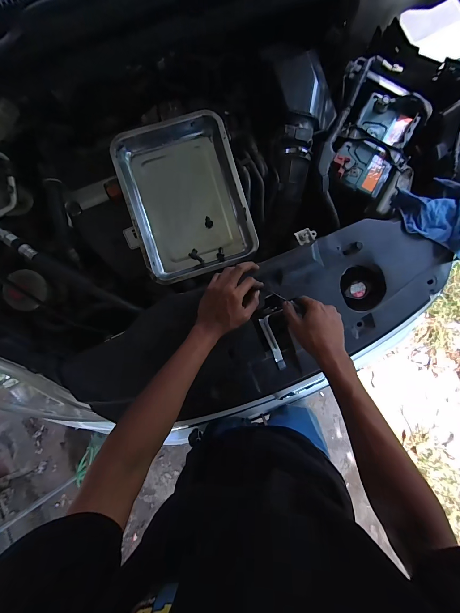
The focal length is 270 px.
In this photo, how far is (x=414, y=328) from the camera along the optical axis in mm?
1555

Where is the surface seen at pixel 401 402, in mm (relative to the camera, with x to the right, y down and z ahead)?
(978, 546, 1535)

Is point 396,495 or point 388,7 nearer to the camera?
point 396,495

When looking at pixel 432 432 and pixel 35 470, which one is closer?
pixel 35 470

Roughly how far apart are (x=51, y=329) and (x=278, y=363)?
49.0 centimetres

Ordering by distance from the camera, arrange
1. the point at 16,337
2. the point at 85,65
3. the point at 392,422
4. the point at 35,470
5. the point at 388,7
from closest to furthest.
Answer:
the point at 16,337, the point at 388,7, the point at 85,65, the point at 35,470, the point at 392,422

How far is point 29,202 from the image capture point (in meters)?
0.647

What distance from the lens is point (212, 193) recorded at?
0.660m

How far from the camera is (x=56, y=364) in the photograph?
0.568 m

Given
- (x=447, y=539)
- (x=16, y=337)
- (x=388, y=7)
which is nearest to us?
(x=447, y=539)

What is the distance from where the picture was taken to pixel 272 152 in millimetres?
668

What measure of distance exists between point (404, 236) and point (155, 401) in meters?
0.608

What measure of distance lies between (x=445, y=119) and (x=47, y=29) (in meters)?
0.862

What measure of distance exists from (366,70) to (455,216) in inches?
15.44

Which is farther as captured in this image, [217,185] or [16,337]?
[217,185]

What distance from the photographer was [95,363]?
1.965ft

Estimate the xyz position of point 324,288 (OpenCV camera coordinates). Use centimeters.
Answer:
(20.6, -3.9, 58.4)

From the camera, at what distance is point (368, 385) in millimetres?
1530

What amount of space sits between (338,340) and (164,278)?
15.65 inches

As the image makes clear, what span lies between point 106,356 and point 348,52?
3.290ft

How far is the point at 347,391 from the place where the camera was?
418 millimetres

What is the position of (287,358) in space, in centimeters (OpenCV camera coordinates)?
(13.0, 11.8, 60.6)

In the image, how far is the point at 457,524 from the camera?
147.9 cm
